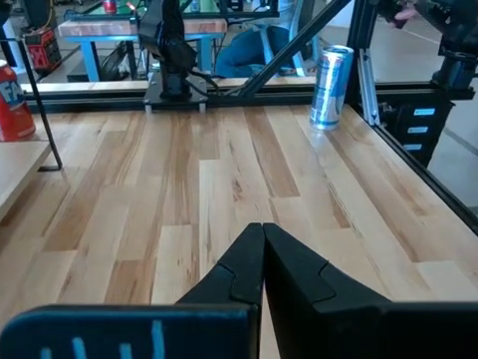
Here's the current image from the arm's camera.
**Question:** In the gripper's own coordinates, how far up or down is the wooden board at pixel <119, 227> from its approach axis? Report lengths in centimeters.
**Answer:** 12.2 down

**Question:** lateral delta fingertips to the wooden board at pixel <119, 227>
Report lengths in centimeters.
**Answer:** 14.4 to the left

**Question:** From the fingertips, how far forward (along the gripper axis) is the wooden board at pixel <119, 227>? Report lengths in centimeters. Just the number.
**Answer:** 23.7

